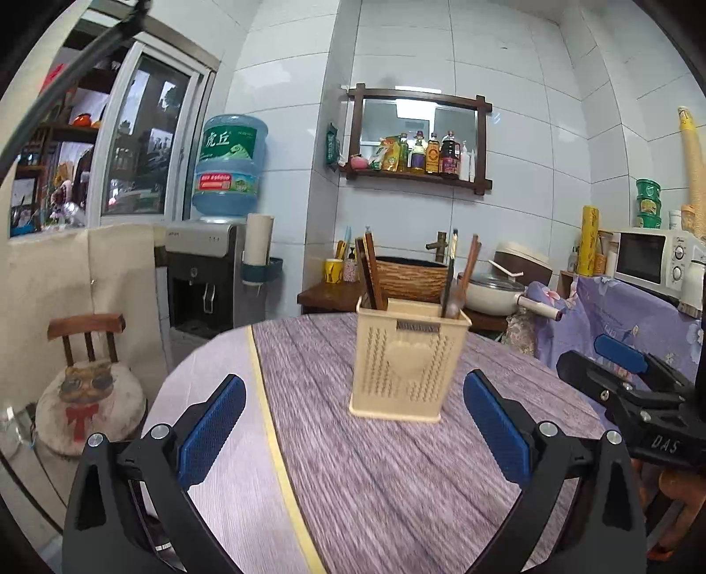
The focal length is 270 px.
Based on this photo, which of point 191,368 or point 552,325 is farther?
point 552,325

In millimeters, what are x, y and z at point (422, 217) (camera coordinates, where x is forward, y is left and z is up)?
(1285, -344, 395)

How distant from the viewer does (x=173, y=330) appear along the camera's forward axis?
2.889 ft

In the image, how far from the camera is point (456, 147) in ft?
3.555

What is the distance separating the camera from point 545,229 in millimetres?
1160

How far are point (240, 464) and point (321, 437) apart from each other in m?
0.107

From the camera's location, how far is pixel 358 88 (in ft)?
3.773

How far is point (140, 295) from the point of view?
744 millimetres

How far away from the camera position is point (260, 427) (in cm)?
29.8

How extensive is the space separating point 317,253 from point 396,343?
0.903 meters

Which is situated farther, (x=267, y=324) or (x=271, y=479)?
(x=267, y=324)

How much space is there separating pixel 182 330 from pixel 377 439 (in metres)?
0.894

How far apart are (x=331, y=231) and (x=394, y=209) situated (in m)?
0.337

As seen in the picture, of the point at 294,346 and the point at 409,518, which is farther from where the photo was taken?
the point at 294,346

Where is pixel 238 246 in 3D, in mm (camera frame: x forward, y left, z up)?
(817, 376, 163)

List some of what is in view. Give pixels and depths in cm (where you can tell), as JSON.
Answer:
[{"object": "chair", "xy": [85, 335]}, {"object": "water dispenser", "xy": [207, 273]}, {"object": "basin", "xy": [414, 275], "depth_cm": 93.3}, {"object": "utensil holder", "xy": [407, 364], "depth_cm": 32.3}, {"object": "microwave", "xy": [649, 258]}, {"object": "side counter", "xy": [327, 293], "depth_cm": 105.6}]

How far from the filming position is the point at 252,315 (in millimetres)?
992

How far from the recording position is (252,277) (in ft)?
2.782
